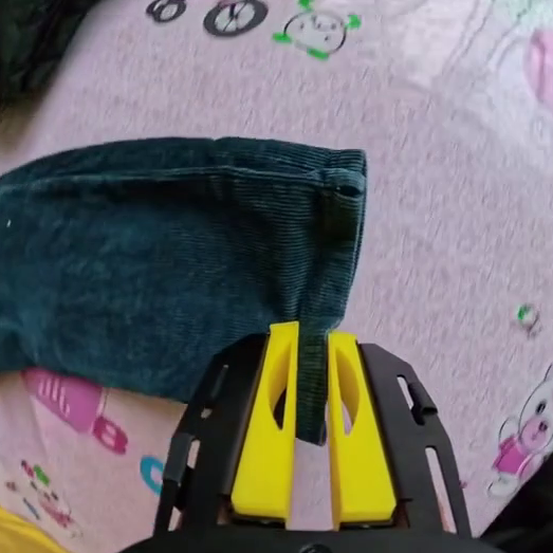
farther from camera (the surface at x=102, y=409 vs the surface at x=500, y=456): the surface at x=102, y=409
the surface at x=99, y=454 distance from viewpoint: 249 millimetres
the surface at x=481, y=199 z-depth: 182 millimetres
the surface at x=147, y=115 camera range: 228 millimetres
